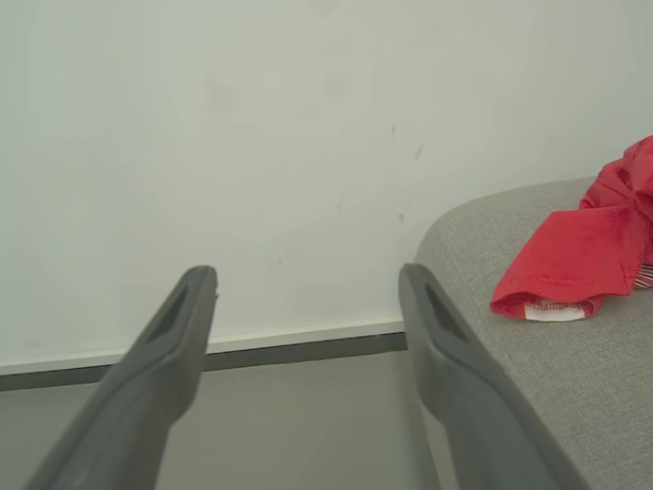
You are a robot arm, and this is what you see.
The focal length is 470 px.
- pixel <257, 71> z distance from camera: 23.5 in
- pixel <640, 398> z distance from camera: 9.6 in
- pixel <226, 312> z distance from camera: 29.7 in
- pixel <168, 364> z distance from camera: 3.2 in
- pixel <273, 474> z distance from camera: 24.3 in
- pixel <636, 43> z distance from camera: 22.4 in
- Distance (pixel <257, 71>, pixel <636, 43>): 18.5 in
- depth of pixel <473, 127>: 24.4 in
